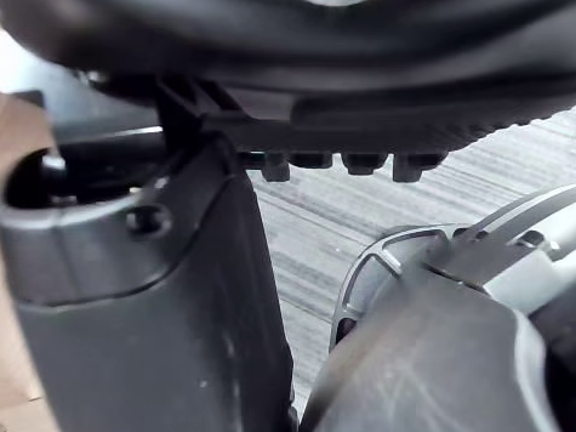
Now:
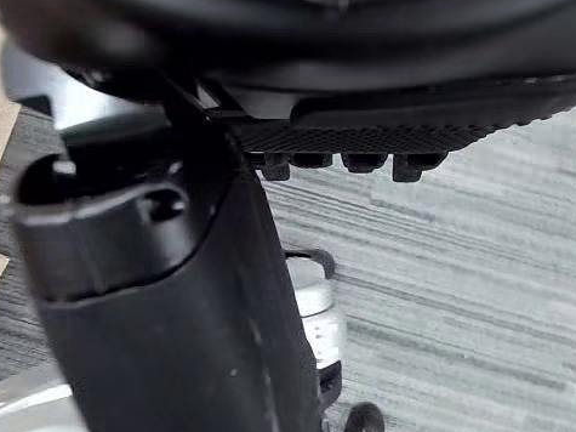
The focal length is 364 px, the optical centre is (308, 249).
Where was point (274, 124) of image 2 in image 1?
on the gripper
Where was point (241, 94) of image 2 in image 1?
on the gripper
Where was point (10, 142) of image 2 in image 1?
hidden
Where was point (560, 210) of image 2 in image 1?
out of view
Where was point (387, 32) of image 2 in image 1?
on the gripper
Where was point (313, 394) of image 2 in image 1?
on the gripper
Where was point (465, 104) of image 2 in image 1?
on the gripper
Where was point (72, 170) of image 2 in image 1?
on the gripper
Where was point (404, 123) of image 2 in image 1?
on the gripper
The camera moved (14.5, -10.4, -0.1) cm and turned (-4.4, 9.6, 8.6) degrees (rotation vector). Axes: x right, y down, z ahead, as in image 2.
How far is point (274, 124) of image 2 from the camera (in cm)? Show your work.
In image 1: it moves with the camera, so can't triangulate
Estimated depth: about 6.5 cm
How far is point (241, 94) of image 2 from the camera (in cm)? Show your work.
In image 1: it moves with the camera, so can't triangulate
Estimated depth: about 5.3 cm
